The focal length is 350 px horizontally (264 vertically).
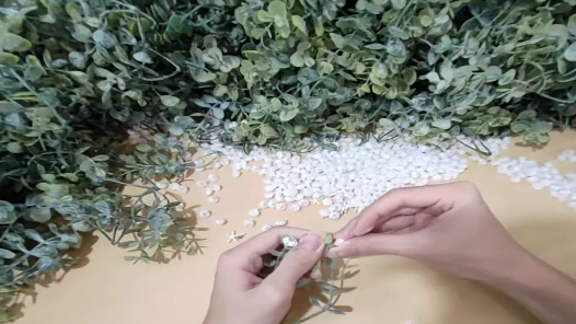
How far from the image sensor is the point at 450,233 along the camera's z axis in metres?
0.209

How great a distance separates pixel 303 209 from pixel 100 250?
0.189 meters

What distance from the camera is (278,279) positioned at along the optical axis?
211mm

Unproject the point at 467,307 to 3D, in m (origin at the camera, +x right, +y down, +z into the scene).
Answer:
(0.139, 0.147, 0.237)

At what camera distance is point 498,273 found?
0.646ft

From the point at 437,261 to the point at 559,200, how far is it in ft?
0.594

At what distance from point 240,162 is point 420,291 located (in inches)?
9.22

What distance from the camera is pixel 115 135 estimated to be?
1.350 ft

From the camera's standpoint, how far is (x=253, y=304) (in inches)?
8.02

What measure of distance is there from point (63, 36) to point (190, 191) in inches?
7.10

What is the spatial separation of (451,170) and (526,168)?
2.83 inches

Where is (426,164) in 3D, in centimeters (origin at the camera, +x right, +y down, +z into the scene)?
(13.3, 0.4, 33.6)

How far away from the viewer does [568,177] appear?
31.1 centimetres

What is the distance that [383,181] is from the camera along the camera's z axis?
327mm

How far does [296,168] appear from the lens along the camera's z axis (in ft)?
1.169

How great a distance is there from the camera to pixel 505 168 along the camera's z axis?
1.069ft

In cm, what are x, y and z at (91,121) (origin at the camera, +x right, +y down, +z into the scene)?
(-19.4, -4.8, 39.7)
